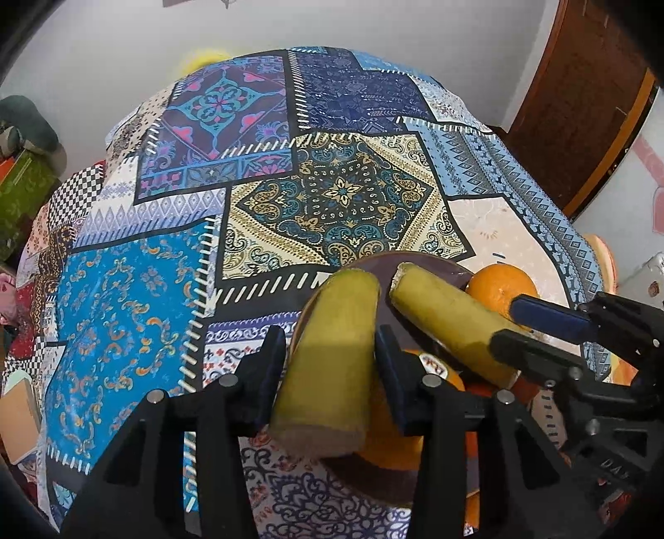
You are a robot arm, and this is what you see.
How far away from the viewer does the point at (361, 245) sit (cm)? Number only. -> 22.0
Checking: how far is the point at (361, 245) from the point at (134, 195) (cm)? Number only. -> 27.2
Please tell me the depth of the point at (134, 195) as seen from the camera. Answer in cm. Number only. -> 22.9
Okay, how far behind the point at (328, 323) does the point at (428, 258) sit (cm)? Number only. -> 9.2
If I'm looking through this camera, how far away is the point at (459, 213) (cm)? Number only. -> 25.1
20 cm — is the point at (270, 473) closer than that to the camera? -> yes
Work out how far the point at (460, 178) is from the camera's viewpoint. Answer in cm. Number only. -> 27.5
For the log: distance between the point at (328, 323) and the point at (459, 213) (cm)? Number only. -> 21.4
